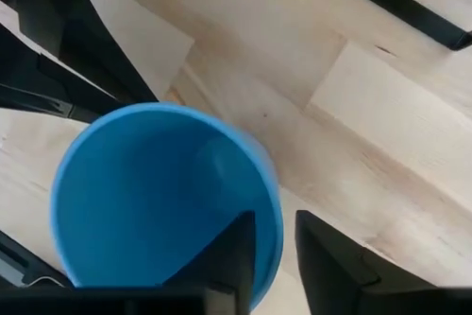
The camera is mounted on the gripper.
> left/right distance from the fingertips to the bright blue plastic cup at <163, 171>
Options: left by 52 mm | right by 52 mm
left by 52 mm
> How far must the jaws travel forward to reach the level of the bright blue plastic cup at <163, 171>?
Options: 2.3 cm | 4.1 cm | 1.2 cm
4.1 cm
